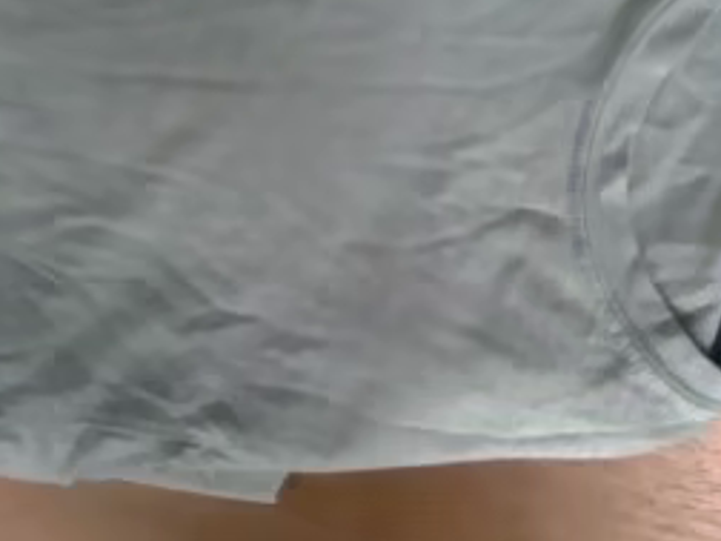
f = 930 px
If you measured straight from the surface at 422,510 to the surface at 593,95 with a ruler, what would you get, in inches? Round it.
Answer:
7 in
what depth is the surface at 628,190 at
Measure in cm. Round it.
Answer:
29 cm
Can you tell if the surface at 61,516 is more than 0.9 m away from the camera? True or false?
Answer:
False
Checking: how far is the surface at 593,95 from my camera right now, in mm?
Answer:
283 mm
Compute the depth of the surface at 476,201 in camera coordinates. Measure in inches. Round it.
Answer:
12 in
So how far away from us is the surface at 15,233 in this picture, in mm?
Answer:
341 mm
